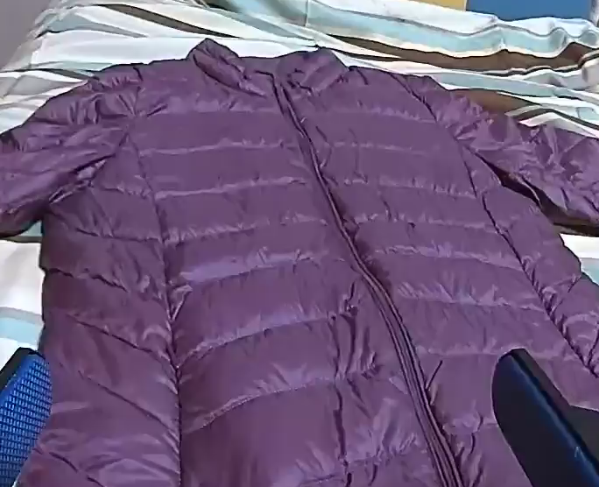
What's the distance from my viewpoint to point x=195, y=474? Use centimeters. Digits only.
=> 25.6
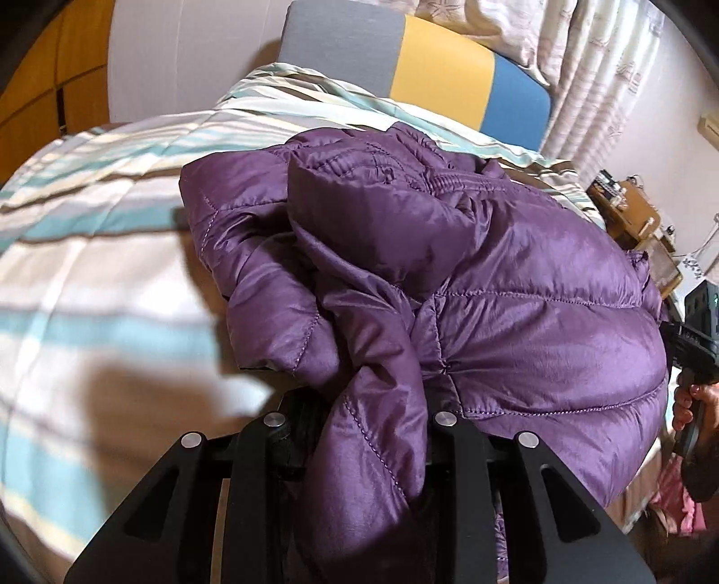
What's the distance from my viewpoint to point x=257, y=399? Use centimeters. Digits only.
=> 11.2
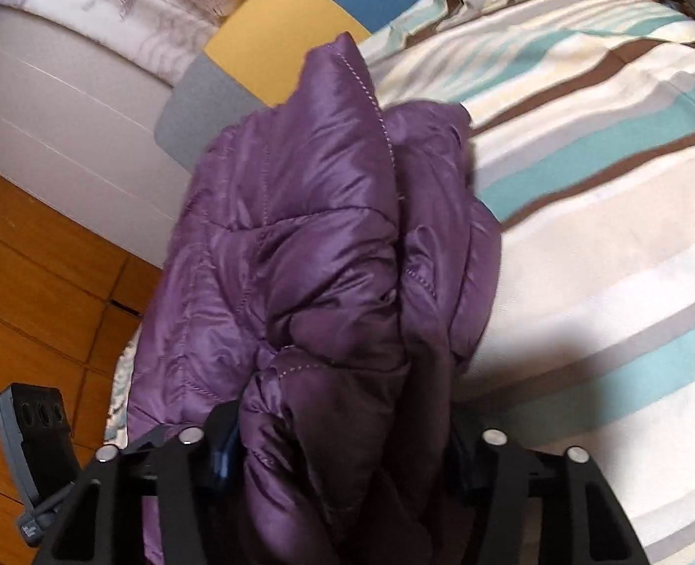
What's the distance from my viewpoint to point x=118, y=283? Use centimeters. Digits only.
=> 141.6
